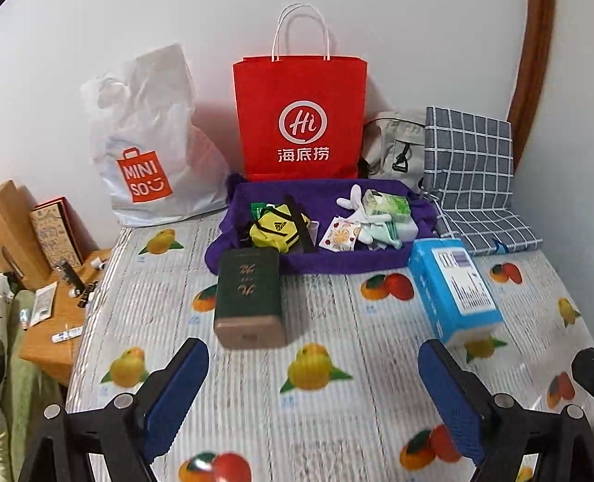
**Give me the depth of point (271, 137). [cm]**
49 centimeters

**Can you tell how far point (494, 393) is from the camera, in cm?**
26 centimeters

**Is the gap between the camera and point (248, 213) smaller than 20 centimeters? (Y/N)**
N

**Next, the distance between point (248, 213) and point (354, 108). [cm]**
27 centimeters

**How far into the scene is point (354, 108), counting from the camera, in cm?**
47 centimeters

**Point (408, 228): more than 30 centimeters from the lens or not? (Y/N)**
Y

